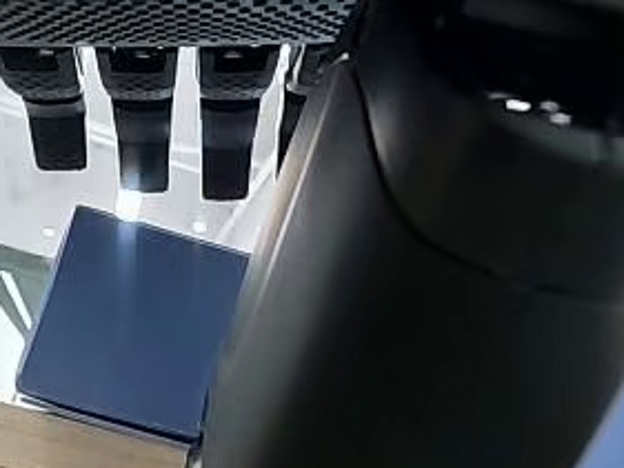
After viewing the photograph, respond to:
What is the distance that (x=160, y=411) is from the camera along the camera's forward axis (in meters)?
0.181

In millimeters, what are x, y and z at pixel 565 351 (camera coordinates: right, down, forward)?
(21, 10, 63)

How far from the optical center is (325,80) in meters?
0.063

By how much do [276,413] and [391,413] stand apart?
0.011m

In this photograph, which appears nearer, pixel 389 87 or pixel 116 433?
pixel 389 87

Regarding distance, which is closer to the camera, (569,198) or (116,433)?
(569,198)

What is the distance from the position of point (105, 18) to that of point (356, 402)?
0.052 metres

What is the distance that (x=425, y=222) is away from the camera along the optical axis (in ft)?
0.196

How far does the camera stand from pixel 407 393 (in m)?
0.067

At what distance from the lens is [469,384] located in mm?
66

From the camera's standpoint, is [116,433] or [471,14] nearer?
[471,14]

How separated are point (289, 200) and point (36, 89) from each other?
8.7 cm

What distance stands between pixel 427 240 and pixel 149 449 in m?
0.147

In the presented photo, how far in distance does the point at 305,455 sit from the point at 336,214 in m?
0.025

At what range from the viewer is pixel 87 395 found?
176mm

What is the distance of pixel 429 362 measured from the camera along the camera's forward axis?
6.5 centimetres

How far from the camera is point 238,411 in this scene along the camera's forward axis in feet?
0.244

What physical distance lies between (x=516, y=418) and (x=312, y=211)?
0.026m

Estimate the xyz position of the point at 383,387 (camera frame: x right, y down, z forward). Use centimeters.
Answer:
(0.6, 1.4, 6.7)

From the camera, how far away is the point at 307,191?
6.3cm

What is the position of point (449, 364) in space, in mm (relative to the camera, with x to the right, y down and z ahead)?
(12, 12, 65)
